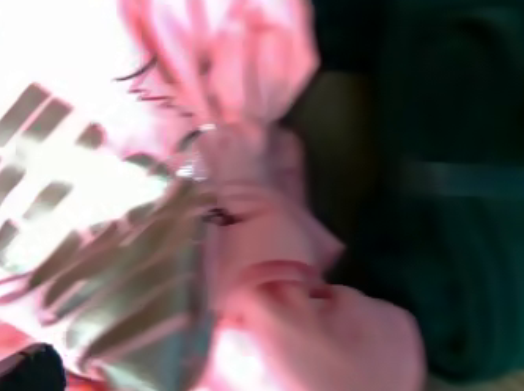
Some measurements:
In the gripper's forward direction, the gap from the tips to the pink garment at (143, 58) measures 10.8 cm.
In this image, the green cloth at (518, 241) sits on the gripper's right.
I need to move sideways to line up with the pink garment at (143, 58), and the move is 5.2 cm to the left.
The approach-axis offset between the TCP and the green cloth at (518, 241) is 9.1 cm.
According to the wrist camera, the pink garment at (143, 58) sits relative to the claw's center line at 3.4 cm up.
